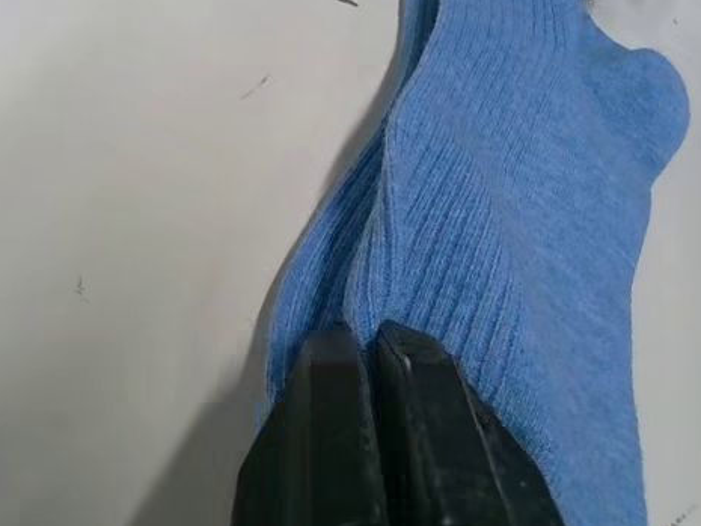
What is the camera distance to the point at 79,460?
0.283ft

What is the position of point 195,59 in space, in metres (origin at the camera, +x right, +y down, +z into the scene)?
(-0.036, -0.047, 0.136)

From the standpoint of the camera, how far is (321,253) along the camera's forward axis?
11.3 centimetres

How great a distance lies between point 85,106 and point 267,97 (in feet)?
0.133

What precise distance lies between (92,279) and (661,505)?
124 mm

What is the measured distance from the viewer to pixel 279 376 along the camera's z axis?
10.1 cm

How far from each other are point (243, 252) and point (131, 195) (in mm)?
24

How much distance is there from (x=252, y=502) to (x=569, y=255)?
3.81 inches

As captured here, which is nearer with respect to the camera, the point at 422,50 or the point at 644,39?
the point at 422,50

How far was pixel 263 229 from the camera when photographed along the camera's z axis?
118 millimetres

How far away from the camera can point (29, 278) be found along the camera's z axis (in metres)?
0.096

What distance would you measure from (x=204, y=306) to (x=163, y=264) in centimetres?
1.1

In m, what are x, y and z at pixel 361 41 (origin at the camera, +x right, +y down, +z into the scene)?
(0.003, -0.060, 0.162)

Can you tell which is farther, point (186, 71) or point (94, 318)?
point (186, 71)

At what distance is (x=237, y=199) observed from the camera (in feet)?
0.393

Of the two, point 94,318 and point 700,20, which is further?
point 700,20

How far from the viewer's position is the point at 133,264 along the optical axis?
10.5cm

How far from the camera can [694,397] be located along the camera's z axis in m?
0.149

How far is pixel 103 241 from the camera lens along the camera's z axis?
0.105 meters

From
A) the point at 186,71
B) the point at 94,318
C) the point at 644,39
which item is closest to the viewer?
the point at 94,318

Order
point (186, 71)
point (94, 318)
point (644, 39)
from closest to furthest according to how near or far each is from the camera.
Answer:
point (94, 318)
point (186, 71)
point (644, 39)

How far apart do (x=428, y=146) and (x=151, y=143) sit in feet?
0.188

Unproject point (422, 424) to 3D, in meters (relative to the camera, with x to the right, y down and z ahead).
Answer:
(0.008, 0.018, 0.067)
